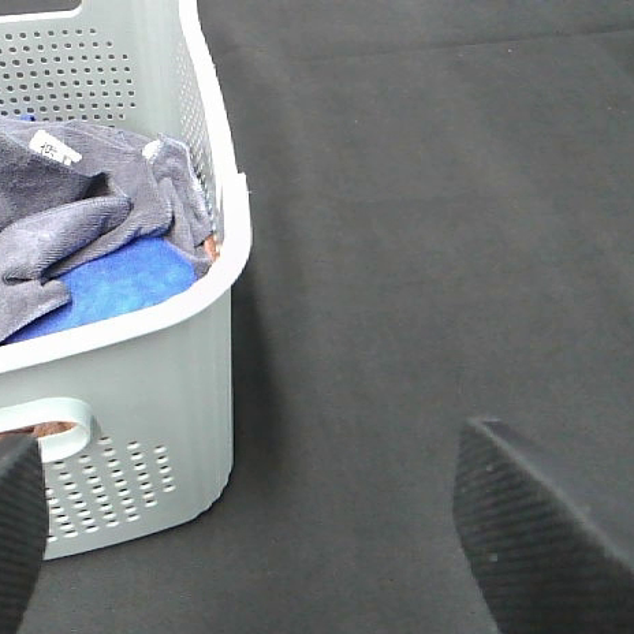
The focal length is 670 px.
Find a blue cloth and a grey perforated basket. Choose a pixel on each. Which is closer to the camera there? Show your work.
Blue cloth: at (146, 272), depth ≈ 41.0 cm
Grey perforated basket: at (141, 379), depth ≈ 24.6 cm
Comparison: 24.6 < 41.0
Answer: grey perforated basket
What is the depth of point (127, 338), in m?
0.216
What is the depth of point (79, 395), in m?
0.241
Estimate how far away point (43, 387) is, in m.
0.231
